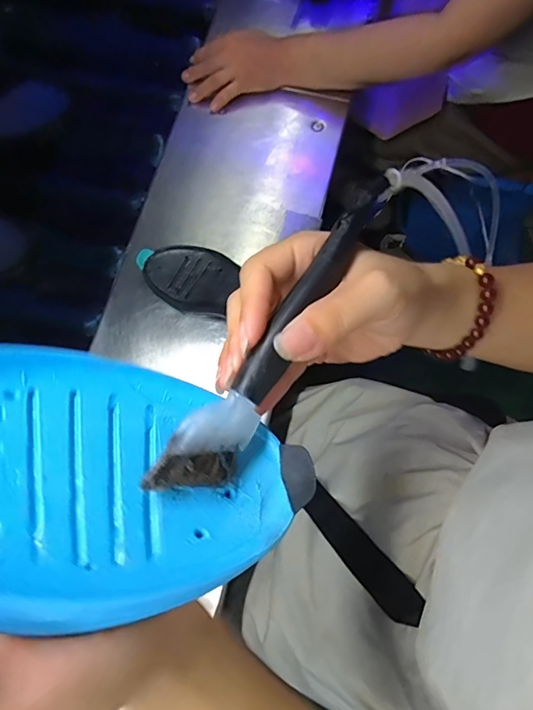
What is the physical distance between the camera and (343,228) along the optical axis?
0.21 metres

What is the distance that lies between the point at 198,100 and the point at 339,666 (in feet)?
2.38

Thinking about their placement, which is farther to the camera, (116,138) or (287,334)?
(116,138)

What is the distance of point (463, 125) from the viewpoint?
2.543 feet

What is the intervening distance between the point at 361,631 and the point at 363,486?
0.13m

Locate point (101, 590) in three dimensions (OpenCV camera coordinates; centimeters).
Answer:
(-5.7, 8.1, 15.3)

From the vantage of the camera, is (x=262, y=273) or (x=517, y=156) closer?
(x=262, y=273)

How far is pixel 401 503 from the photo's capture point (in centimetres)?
39.2

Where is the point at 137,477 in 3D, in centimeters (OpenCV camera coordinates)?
(-5.3, 5.1, 18.4)

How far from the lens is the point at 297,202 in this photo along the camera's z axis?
1.975 ft

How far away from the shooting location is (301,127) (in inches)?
25.36

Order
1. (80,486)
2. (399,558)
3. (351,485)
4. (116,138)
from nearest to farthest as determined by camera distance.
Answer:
(80,486) < (399,558) < (351,485) < (116,138)

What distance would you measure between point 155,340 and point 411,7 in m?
0.67

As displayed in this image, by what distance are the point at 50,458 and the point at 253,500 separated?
0.09m

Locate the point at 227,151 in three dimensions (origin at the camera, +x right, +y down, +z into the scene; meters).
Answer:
(-0.056, -0.288, 0.632)

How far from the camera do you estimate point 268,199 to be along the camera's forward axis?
1.980 feet

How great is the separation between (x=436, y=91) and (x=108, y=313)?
2.084 ft

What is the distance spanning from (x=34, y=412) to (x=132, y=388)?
3.9 cm

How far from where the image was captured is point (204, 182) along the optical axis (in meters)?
0.62

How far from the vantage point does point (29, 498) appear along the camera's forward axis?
161 mm

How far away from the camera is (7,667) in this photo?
0.14 m

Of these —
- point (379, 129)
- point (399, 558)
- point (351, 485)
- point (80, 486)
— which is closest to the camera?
point (80, 486)

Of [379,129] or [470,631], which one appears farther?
[379,129]
